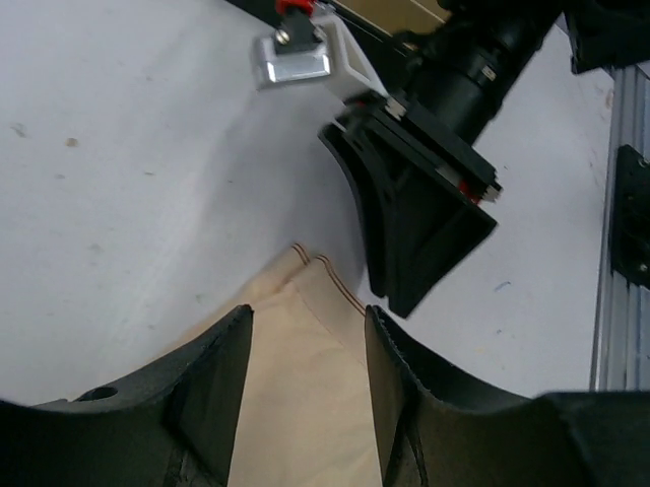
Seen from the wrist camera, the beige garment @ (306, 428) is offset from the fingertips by 0.9 cm to the left.
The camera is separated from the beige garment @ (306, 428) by 26.1 cm.
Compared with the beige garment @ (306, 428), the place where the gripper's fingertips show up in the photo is higher.
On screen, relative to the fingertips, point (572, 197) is higher.
